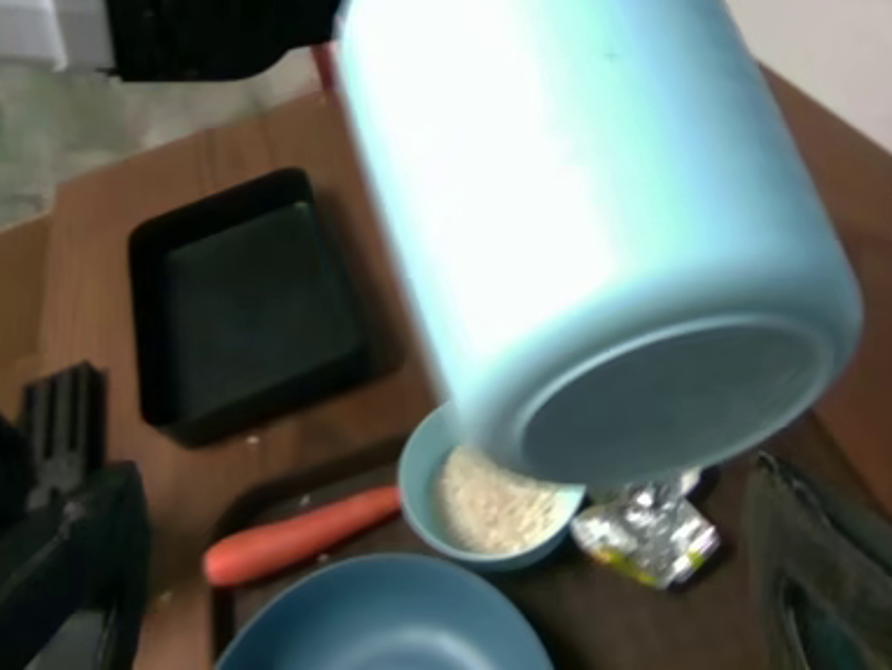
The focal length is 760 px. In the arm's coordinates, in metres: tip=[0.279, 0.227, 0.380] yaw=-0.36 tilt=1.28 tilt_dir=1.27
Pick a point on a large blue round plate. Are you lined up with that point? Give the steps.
Large blue round plate: pixel (384, 612)
Where the gripper would land if lowered vertically: below the picture
Gap right in the picture ≈ -0.114 m
Gap up in the picture ≈ 0.144 m
Picture right, in the arm's axes = (cos(yaw), sin(yaw)) = (cos(-0.36), sin(-0.36)) = (0.936, -0.352)
Picture up, in the arm's axes = (-sin(yaw), cos(yaw)) = (0.352, 0.936)
Move = gap right * picture right + gap up * picture up = -0.114 * (0.936, -0.352) + 0.144 * (0.352, 0.936) = (-0.056, 0.175) m
Target = tip + move = (0.279, 0.227) + (-0.056, 0.175) = (0.223, 0.402) m
Distance to move = sqrt((-0.056)^2 + 0.175^2) = 0.184 m
Lined up (within 0.02 m)? 0.184 >= 0.02, so no
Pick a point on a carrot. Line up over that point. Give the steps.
Carrot: pixel (265, 549)
Where the gripper would land if lowered vertically: below the picture
Gap right in the picture ≈ -0.199 m
Gap up in the picture ≈ 0.190 m
Picture right, in the arm's axes = (cos(yaw), sin(yaw)) = (cos(-0.36), sin(-0.36)) = (0.936, -0.352)
Picture up, in the arm's axes = (-sin(yaw), cos(yaw)) = (0.352, 0.936)
Move = gap right * picture right + gap up * picture up = -0.199 * (0.936, -0.352) + 0.190 * (0.352, 0.936) = (-0.119, 0.248) m
Target = tip + move = (0.279, 0.227) + (-0.119, 0.248) = (0.160, 0.475) m
Distance to move = sqrt((-0.119)^2 + 0.248^2) = 0.275 m
Lined up before moving (within 0.02 m)? 0.275 >= 0.02, so no
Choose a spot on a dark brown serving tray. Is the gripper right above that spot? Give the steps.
Dark brown serving tray: pixel (612, 624)
Where the gripper would land if lowered vertically: below the picture
Gap right in the picture ≈ 0.018 m
Gap up in the picture ≈ 0.138 m
Picture right, in the arm's axes = (cos(yaw), sin(yaw)) = (cos(-0.36), sin(-0.36)) = (0.936, -0.352)
Picture up, in the arm's axes = (-sin(yaw), cos(yaw)) = (0.352, 0.936)
Move = gap right * picture right + gap up * picture up = 0.018 * (0.936, -0.352) + 0.138 * (0.352, 0.936) = (0.065, 0.123) m
Target = tip + move = (0.279, 0.227) + (0.065, 0.123) = (0.344, 0.350) m
Distance to move = sqrt(0.065^2 + 0.123^2) = 0.139 m
Lined up (within 0.02 m)? 0.139 >= 0.02, so no
